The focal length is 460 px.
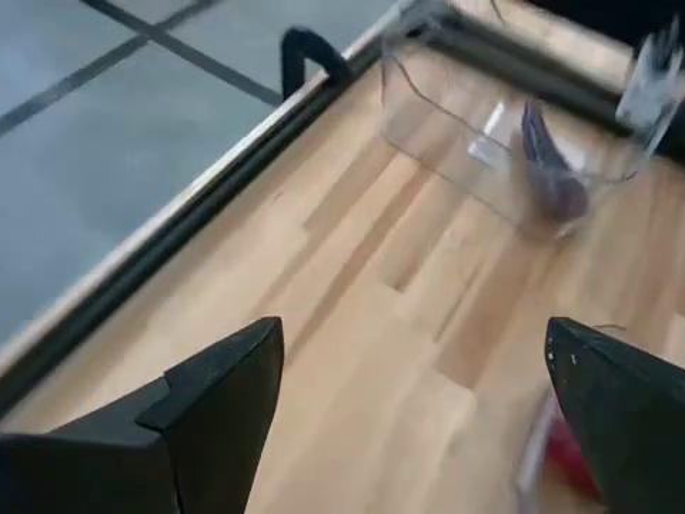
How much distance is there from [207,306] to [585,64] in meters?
0.549

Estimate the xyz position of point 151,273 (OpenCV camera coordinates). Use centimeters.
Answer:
(-16.0, 1.4, 40.4)

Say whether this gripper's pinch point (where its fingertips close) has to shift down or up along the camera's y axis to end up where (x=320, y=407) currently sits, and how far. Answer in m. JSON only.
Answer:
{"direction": "down", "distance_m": 0.095}

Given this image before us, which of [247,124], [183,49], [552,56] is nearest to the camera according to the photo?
[552,56]

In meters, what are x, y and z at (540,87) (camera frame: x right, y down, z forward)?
(0.243, -0.208, 0.549)

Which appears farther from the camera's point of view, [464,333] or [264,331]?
[464,333]

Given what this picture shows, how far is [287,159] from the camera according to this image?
47.9 centimetres

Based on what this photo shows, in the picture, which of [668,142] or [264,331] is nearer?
[264,331]

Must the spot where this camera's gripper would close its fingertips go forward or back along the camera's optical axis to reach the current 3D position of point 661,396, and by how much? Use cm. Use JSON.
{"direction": "back", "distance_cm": 4.3}

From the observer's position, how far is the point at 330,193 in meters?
0.459

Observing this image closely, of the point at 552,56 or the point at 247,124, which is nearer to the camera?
the point at 552,56

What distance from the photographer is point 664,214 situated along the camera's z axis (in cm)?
46.9

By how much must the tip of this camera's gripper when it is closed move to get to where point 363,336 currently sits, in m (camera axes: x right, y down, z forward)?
(-0.001, 0.046, 0.276)

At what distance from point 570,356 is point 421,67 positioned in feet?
1.783

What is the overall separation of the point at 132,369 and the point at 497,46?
1.804ft

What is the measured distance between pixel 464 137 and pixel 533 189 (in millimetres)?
107

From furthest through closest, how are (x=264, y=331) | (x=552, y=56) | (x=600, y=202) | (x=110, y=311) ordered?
(x=552, y=56), (x=600, y=202), (x=110, y=311), (x=264, y=331)

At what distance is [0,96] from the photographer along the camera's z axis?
66.40 inches

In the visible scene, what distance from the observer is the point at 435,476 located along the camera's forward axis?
1.085ft

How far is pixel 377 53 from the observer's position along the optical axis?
568 millimetres

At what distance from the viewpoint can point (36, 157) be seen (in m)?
1.558

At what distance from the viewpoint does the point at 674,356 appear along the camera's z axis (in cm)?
38.7

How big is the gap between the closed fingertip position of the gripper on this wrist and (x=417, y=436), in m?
0.266

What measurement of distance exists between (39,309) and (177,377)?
1.458m

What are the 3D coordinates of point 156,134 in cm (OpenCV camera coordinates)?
(-63.2, -41.7, 163.2)

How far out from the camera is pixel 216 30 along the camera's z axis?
1.941 m

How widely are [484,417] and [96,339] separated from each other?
309 millimetres
